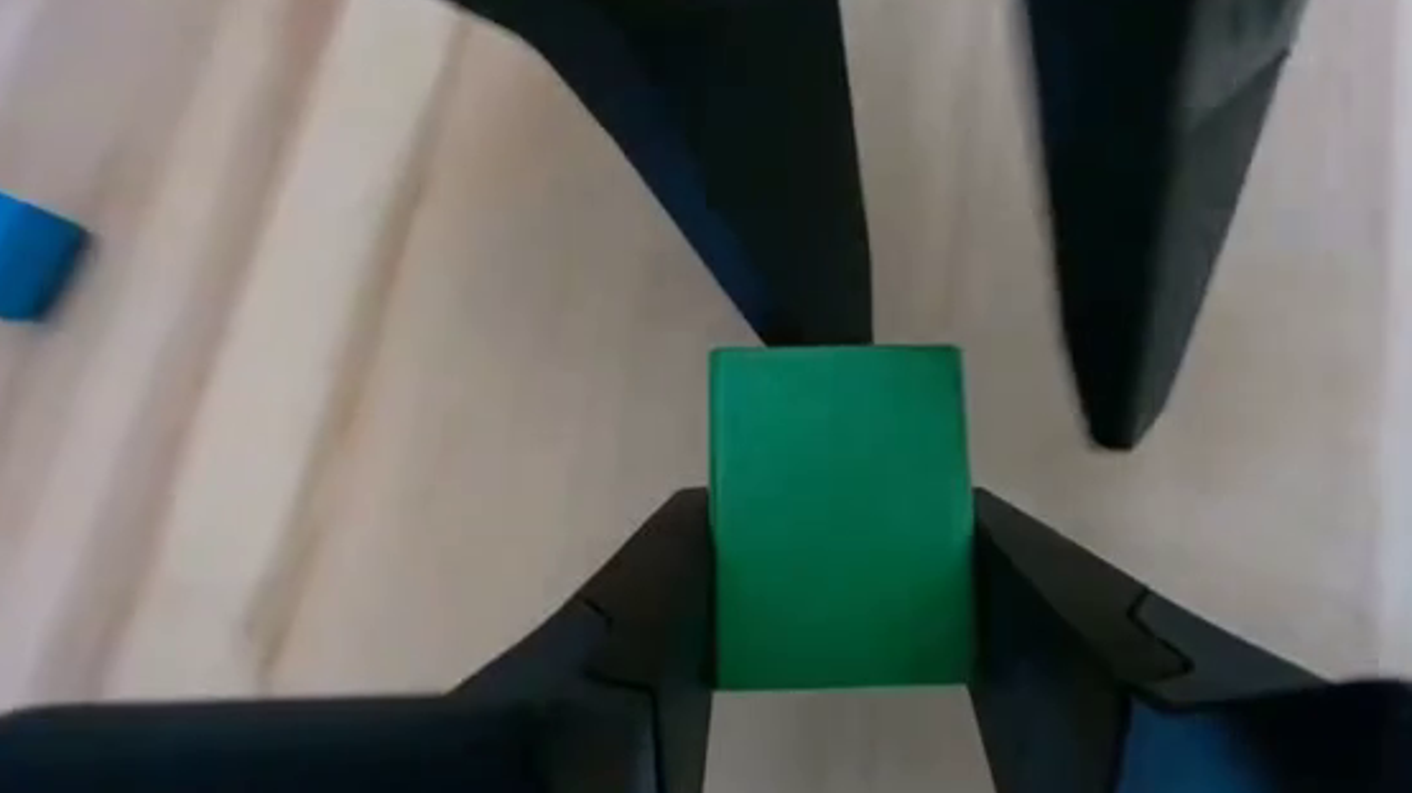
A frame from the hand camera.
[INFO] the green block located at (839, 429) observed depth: 0.091 m.
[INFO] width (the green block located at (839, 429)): 0.028 m.
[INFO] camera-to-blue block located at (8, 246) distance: 0.207 m.
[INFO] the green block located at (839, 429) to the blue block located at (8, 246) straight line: 0.232 m.
